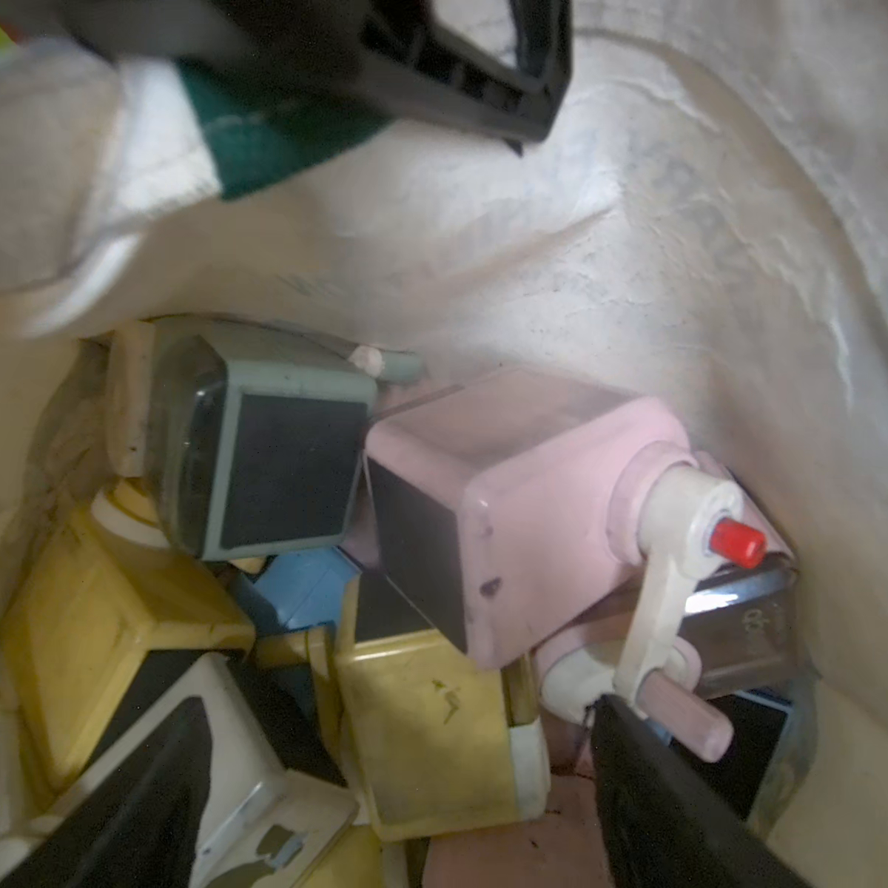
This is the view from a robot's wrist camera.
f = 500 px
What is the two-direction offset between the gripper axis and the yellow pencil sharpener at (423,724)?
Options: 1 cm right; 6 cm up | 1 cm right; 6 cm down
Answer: 1 cm right; 6 cm down
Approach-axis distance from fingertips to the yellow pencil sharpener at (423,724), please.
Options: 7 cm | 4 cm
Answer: 4 cm
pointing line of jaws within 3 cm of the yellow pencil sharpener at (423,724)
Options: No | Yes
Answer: No
